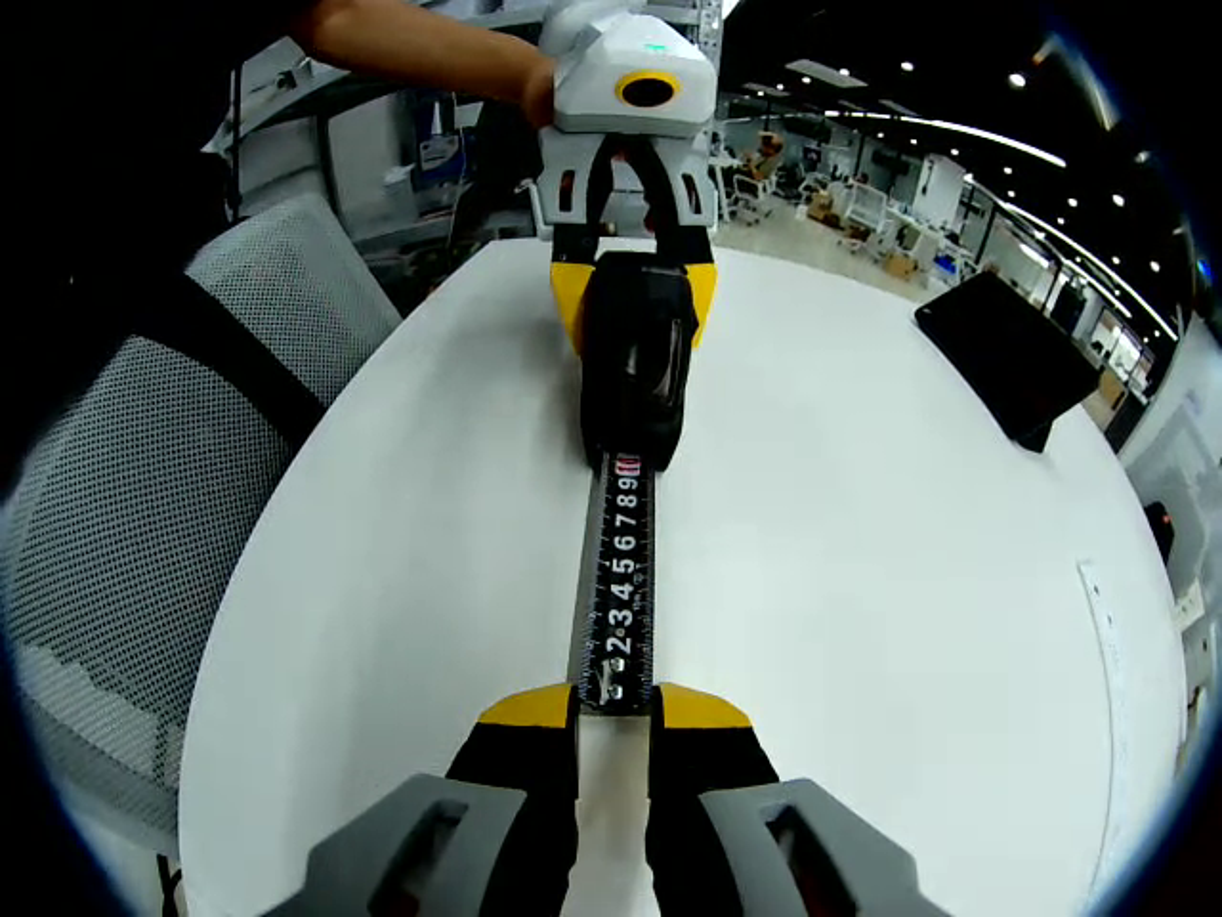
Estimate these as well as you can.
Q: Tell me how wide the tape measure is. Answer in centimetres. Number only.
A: 2.0
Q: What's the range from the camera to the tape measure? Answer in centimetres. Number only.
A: 12.0
